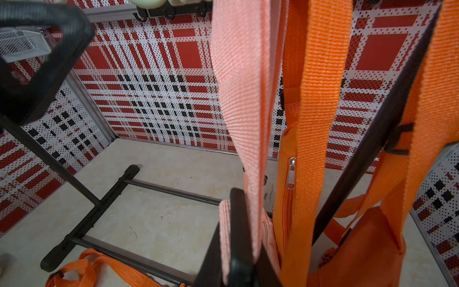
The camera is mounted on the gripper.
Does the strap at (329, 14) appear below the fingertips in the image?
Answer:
no
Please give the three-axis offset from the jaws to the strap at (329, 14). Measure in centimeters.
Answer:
right 4.3, up 10.3 and forward 2.6
